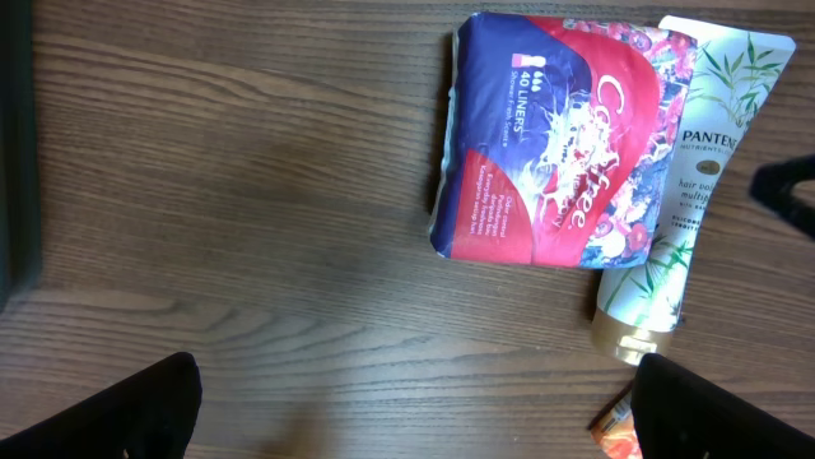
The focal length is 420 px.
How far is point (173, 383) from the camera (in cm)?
8.6
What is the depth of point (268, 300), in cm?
29.5
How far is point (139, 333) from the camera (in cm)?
29.8
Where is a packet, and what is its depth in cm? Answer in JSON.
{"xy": [569, 89], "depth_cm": 20.8}
